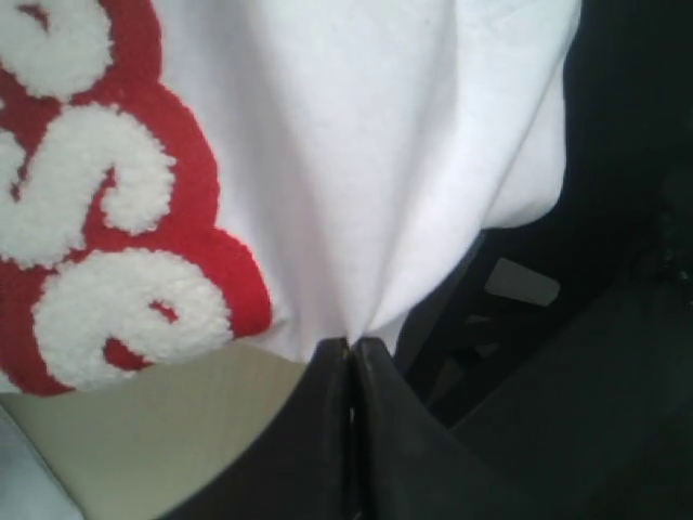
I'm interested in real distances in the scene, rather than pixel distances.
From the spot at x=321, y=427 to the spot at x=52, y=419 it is 21.0 centimeters.
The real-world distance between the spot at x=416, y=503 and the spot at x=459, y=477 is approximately 0.9 centimeters.
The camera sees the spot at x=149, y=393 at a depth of 24.0 centimeters.
